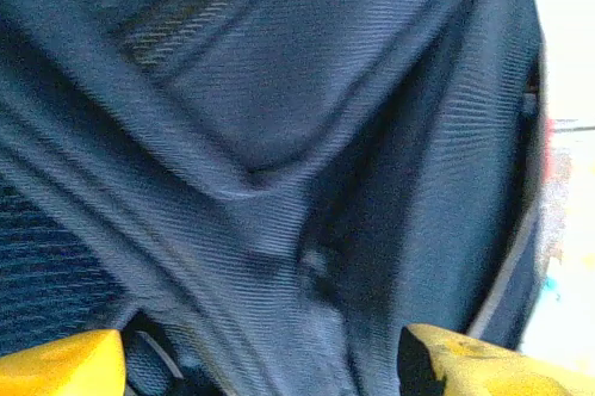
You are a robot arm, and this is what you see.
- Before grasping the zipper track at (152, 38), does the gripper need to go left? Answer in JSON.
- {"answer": true}
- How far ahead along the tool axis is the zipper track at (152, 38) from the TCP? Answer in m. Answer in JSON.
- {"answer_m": 0.021}
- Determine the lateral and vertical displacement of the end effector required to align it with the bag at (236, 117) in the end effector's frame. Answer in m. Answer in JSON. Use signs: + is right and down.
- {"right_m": -0.005, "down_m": -0.041}
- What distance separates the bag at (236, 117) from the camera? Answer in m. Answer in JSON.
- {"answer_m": 0.097}
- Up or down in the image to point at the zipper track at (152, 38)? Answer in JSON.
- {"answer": "up"}
